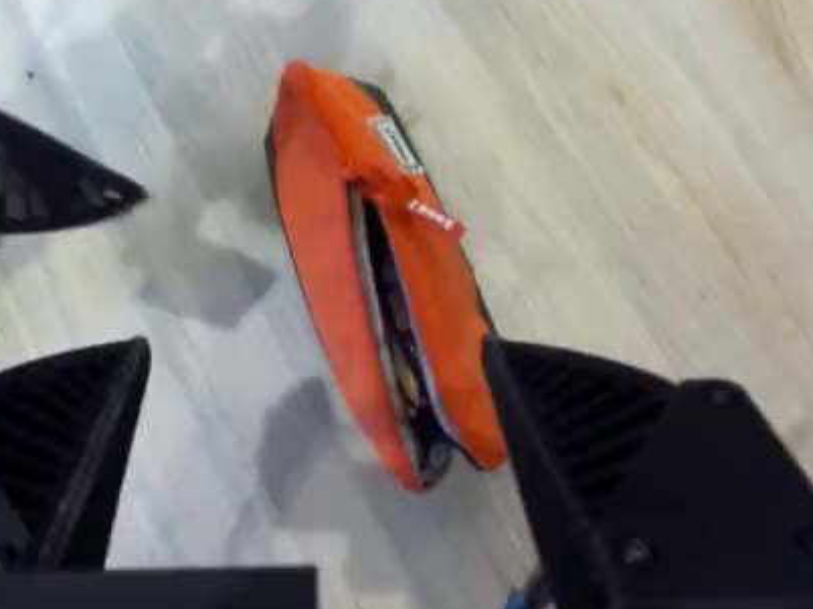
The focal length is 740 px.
[request] Actual length of the bag, please. Roughly is fine. Spell it out.
[reply] Two hundred eighteen millimetres
[request] Quick check: width of the bag? Roughly is fine. Spell it out.
[reply] Eighty-five millimetres
[request] Depth estimate for the bag, please. Roughly is fine. Spell it out.
[reply] Three hundred seventy millimetres
